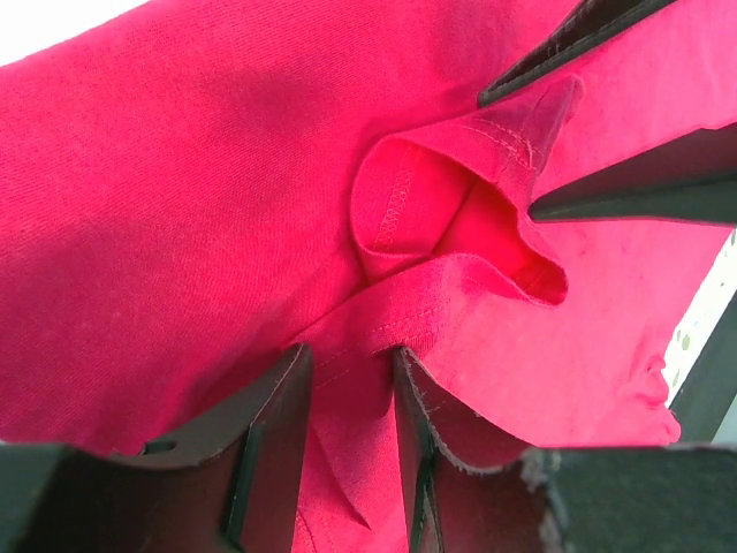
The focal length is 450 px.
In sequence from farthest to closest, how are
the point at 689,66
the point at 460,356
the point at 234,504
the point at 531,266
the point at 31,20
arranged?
the point at 689,66, the point at 460,356, the point at 531,266, the point at 31,20, the point at 234,504

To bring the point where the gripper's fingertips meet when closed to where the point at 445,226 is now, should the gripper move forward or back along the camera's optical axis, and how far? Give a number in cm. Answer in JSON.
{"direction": "forward", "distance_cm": 2.5}

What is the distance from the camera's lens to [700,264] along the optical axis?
14.00 inches

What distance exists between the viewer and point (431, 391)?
0.335ft

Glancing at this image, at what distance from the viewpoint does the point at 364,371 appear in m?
0.15

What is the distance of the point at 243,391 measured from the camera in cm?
10.1

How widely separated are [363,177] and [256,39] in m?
0.05

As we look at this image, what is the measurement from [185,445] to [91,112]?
0.08 metres

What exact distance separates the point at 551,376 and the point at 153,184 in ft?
0.73

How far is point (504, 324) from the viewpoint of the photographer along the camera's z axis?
218 millimetres

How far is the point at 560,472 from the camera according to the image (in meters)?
0.03

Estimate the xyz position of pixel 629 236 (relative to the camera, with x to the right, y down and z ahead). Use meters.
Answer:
(0.158, -0.027, 0.277)

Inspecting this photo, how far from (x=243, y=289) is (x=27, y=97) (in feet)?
0.22

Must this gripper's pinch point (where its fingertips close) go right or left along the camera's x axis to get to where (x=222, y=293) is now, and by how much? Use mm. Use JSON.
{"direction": "left", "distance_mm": 36}

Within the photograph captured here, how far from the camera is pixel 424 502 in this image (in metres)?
0.07

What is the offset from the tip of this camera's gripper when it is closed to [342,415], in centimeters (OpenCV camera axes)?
(-0.3, 2.2, 0.8)

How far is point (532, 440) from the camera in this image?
25.3cm

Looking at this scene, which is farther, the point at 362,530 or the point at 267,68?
the point at 362,530

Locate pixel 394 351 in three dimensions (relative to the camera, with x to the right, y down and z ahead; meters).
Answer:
(0.006, 0.022, 0.138)

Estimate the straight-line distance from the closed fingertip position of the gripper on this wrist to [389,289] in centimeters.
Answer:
2.5

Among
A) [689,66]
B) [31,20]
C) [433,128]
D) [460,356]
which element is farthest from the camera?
[689,66]

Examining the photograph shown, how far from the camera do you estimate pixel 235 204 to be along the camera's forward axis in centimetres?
12.6

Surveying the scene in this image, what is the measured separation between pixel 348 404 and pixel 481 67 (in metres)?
0.14

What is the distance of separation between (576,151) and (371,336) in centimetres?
15.3

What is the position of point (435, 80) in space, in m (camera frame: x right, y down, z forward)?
(0.022, -0.072, 0.161)

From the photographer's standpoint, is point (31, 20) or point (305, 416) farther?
point (305, 416)

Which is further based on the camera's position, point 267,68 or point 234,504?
point 267,68
